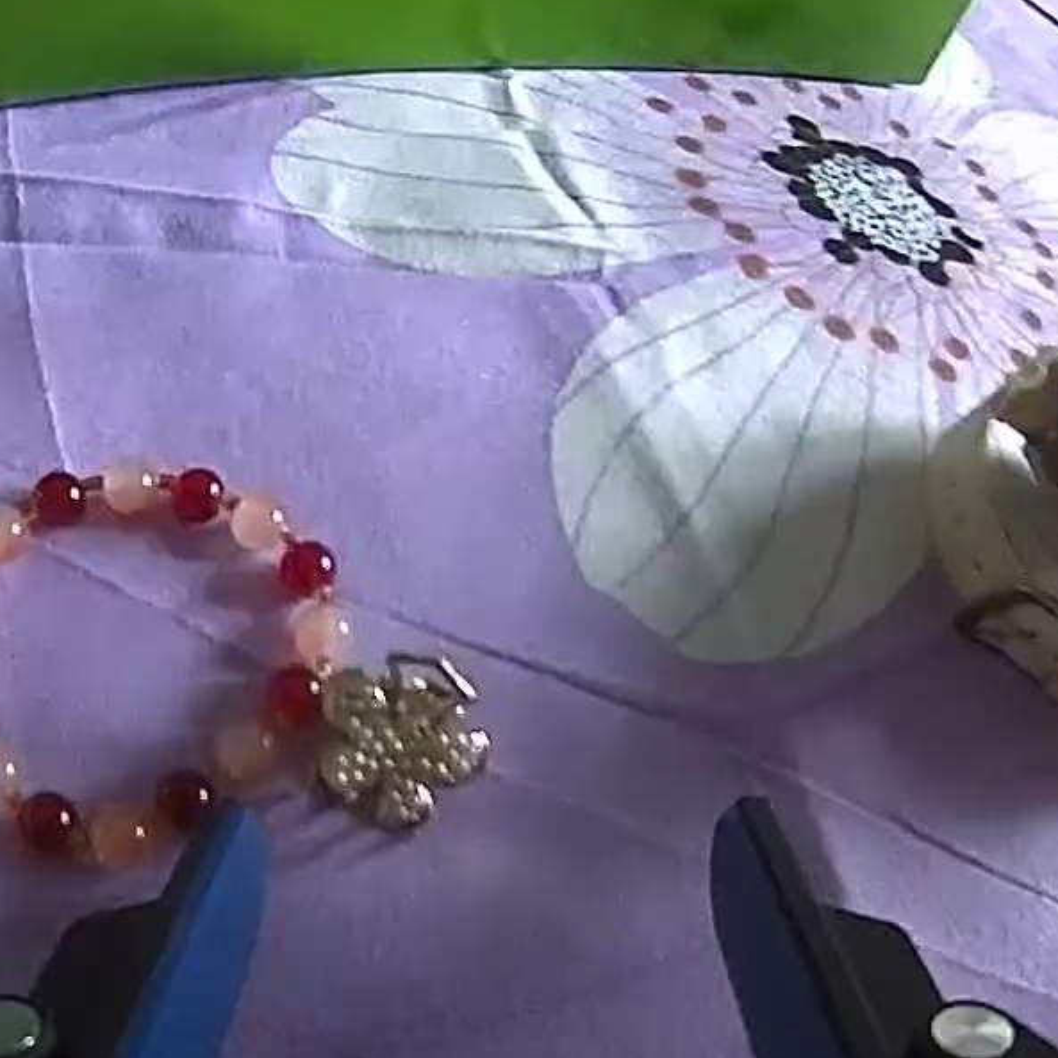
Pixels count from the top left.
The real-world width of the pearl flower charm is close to 0.9 inches.
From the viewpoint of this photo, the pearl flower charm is 5.4 inches away.
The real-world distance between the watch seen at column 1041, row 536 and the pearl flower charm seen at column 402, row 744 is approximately 4.3 inches.
